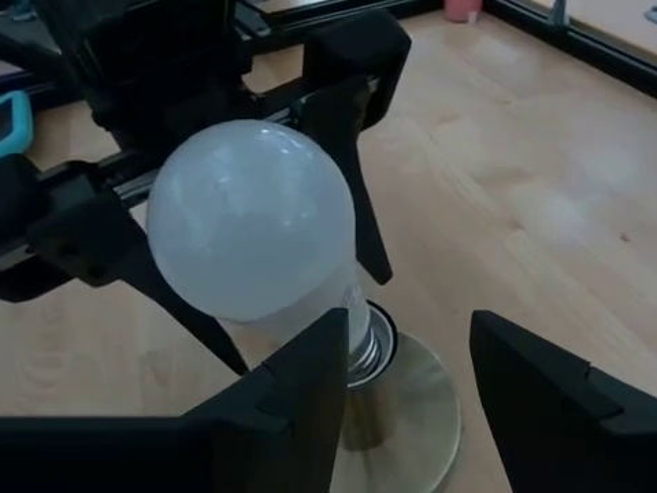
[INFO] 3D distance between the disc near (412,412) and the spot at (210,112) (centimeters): 16.9
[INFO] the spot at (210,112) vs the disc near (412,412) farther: disc near (412,412)
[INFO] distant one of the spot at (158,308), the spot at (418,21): spot at (418,21)
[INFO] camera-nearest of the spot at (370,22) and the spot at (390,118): spot at (370,22)
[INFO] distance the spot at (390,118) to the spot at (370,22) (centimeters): 23.1
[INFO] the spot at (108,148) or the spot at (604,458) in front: spot at (604,458)
